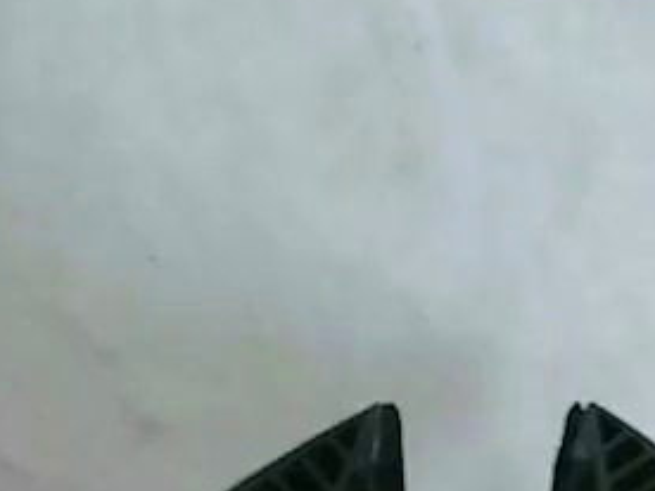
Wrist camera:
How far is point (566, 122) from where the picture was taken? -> 0.134 m
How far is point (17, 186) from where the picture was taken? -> 0.142 m
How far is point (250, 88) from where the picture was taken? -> 0.137 m
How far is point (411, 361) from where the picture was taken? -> 0.140 m
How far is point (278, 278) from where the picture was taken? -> 0.140 m
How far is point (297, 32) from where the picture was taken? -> 0.136 m
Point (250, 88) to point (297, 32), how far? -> 0.009 m
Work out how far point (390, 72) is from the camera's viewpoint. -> 0.135 m
